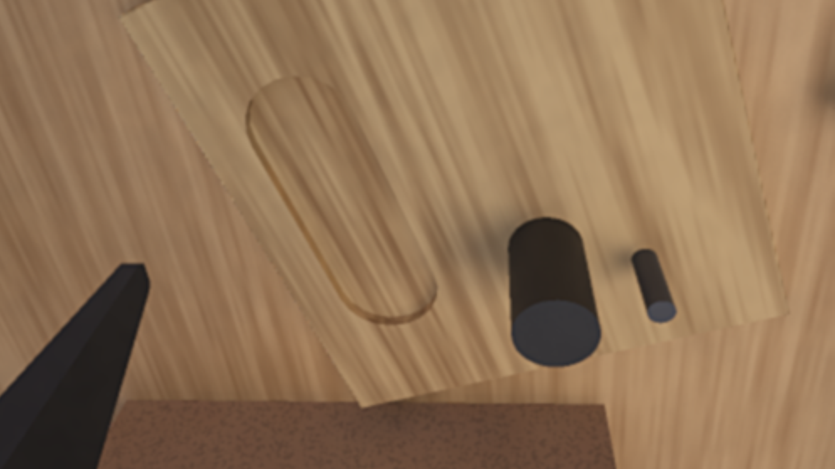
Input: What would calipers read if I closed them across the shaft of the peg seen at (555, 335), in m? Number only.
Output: 0.021
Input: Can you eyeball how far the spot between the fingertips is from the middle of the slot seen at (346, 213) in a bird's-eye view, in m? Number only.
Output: 0.060
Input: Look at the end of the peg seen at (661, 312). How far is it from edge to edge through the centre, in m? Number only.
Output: 0.007
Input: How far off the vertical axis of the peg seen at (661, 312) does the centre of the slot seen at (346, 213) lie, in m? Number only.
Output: 0.085
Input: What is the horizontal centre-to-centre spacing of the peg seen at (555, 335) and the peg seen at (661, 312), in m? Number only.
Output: 0.028
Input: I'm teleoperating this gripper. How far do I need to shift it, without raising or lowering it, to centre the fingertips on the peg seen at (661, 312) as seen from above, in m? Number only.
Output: 0.073
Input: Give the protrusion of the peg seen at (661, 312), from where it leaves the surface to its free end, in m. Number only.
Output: 0.023
